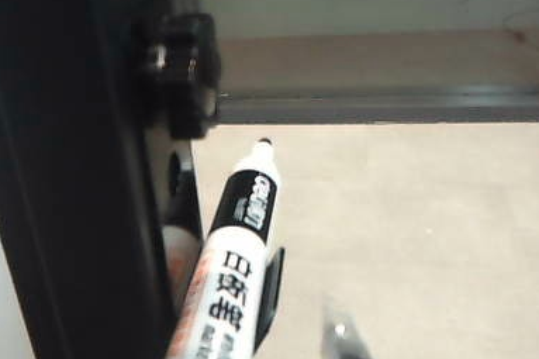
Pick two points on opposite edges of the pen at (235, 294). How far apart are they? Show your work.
Actual size ~ 1.8 cm
Edges: (192, 280), (275, 308)
Apparent size = sqrt((275 - 192)**2 + (308 - 280)**2) = 88 px
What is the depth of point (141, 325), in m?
0.118
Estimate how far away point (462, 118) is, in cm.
176.8
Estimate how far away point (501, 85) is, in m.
1.777
